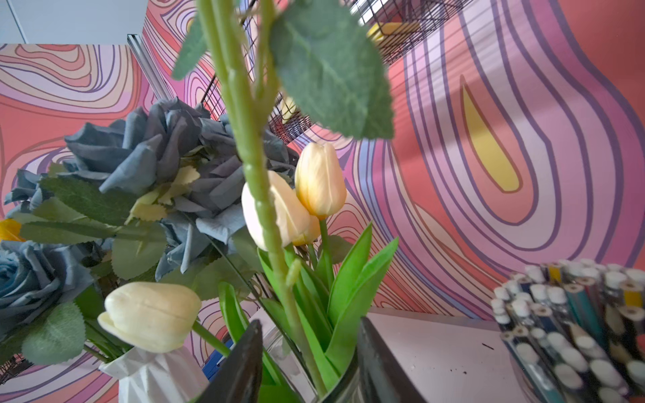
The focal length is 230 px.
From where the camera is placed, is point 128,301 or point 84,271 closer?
point 128,301

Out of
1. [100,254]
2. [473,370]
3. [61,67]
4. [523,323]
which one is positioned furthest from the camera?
[61,67]

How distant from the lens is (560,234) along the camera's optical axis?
27.7cm

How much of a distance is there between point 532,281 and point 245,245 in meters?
0.19

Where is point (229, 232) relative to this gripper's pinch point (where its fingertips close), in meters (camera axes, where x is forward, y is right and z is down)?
(0.057, -0.055, -0.031)

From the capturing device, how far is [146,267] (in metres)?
0.18

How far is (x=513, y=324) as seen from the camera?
13.4cm

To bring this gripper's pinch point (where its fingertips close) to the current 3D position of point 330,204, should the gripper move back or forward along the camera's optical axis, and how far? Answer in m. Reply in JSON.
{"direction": "forward", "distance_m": 0.046}

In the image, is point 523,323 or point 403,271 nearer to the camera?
point 523,323

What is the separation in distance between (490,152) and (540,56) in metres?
0.10

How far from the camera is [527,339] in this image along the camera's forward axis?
121 mm

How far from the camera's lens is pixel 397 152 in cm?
37.6

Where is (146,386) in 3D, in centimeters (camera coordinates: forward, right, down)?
(26.0, -19.0, 20.0)

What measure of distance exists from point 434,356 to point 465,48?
397 mm

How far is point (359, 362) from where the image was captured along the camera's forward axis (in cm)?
9.1

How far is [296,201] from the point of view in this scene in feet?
0.45

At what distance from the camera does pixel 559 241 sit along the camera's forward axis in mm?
279

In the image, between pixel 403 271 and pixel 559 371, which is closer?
pixel 559 371

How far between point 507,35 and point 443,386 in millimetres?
403

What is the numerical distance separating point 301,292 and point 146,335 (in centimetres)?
8.5

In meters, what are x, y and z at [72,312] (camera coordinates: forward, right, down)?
(0.176, -0.187, 0.082)

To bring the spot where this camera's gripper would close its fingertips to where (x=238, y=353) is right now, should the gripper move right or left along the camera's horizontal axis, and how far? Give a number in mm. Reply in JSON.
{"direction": "left", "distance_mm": 25}

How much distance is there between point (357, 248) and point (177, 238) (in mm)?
144

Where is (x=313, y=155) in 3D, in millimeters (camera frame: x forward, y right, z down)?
(141, 1, -27)

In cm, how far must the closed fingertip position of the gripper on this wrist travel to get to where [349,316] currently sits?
3.5

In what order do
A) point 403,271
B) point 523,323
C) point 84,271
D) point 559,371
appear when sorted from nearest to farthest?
point 559,371, point 523,323, point 84,271, point 403,271

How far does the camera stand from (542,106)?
0.25m
